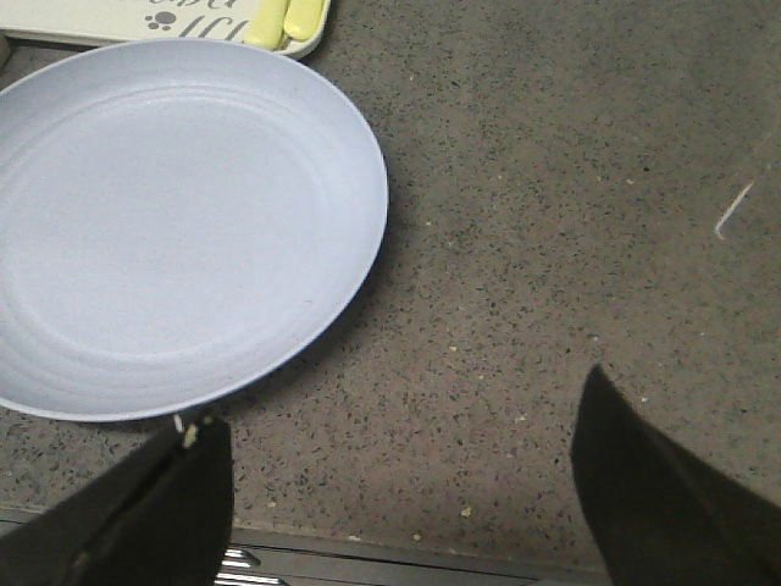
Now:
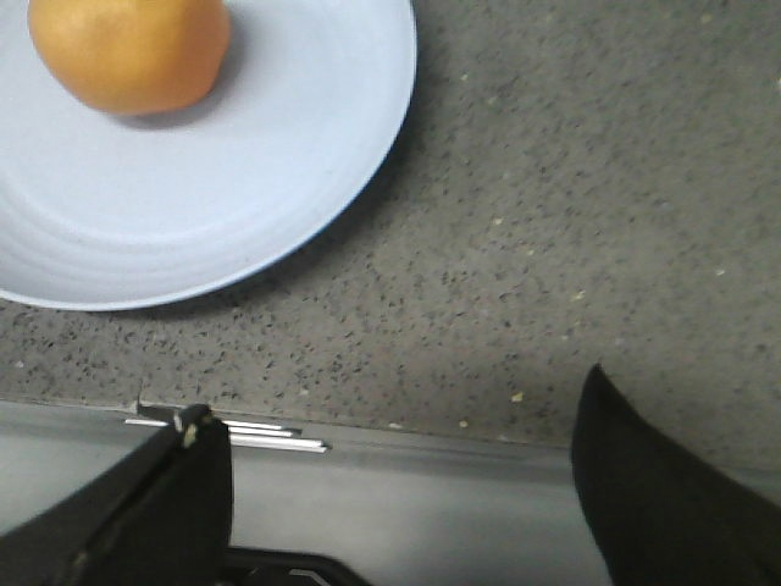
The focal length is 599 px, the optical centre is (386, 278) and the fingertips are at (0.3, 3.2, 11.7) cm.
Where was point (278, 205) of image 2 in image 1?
[261, 329]
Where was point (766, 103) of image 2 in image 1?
[681, 253]
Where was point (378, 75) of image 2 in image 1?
[356, 219]
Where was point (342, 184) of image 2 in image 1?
[319, 311]
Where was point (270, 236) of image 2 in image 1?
[252, 357]
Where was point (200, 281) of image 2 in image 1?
[186, 397]
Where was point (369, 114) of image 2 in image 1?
[346, 251]
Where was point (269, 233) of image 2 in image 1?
[251, 354]
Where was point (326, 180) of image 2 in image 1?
[305, 307]
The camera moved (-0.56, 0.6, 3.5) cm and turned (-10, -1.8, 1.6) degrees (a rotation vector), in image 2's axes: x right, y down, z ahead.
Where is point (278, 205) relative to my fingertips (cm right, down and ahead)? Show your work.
Match in image 1: (261, 329)
Lens distortion: small
With the camera's turn undone = (261, 329) rotated by (10, 1.8, -1.6) degrees = (281, 227)
Parallax in y = 227 − 205 = 22 px
Pixels from centre = 227 − 278 = -51 px
Depth = (focal length × move down − pixels from centre × move ahead) ÷ parallax = (599 × 0.6 − (-51) × 3.5) ÷ 22 = (359.4 − (-178.5)) ÷ 22 = 537.9 ÷ 22 = 24.4 cm
Right of the camera = (x − centre x) × depth ÷ focal length = (278 − 386) × 24.4 ÷ 599 = -4.4 cm
Down from the camera = (y − centre y) × depth ÷ focal length = (205 − 278) × 24.4 ÷ 599 = -3.0 cm
From the fingertips = (right, down, depth) − fingertips = (-4.4, -3.0, 24.4) − (0.3, 3.2, 11.7) = (-4.7, -6.2, 12.7) cm
If I closed now, would that point be between the fingertips? no
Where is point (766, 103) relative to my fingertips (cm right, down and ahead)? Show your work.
Match in image 1: (681, 253)
Lens distortion: small
With the camera's turn undone = (681, 253) rotated by (10, 1.8, -1.6) degrees = (710, 136)
Parallax in x = 710 − 766 = -56 px
Pixels from centre = 710 − 386 = 324 px
Depth = (focal length × move right − pixels from centre × move ahead) ÷ parallax = (599 × (-0.56) − 324 × 3.5) ÷ (-56) = (-335.44 − 1134) ÷ (-56) = -1469.44 ÷ (-56) = 26.2 cm
Right of the camera ≈ 16.5 cm
Down from the camera ≈ -7.6 cm
From the fingertips = (right, down, depth) − fingertips = (16.5, -7.6, 26.2) − (0.3, 3.2, 11.7) = (16.2, -10.8, 14.5) cm
If I closed now, would that point be between the fingertips? no
